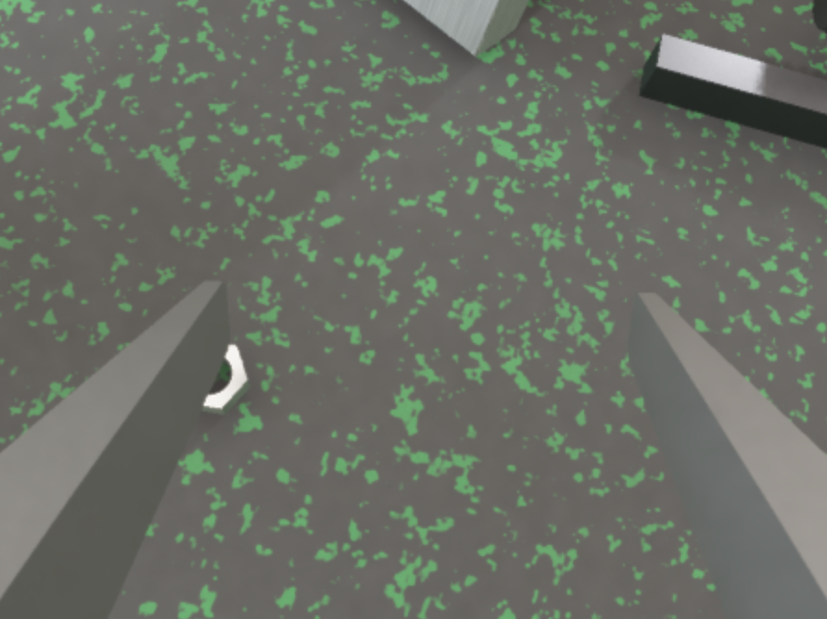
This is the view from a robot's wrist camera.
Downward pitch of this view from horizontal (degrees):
71
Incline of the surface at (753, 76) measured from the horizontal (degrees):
0
